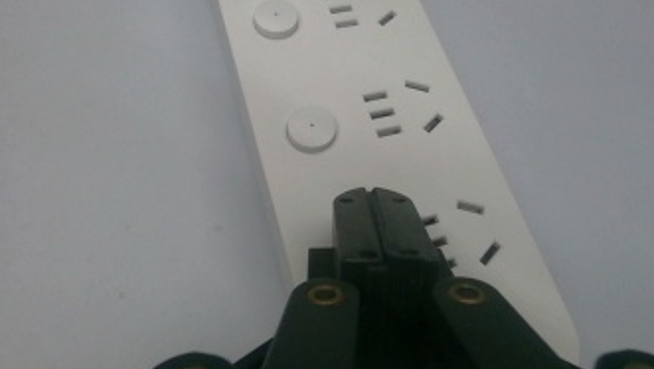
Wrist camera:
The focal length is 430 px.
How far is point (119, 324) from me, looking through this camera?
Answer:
12.7 centimetres
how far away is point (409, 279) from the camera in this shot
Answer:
7.5 centimetres
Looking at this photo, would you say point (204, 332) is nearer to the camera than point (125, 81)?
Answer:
Yep
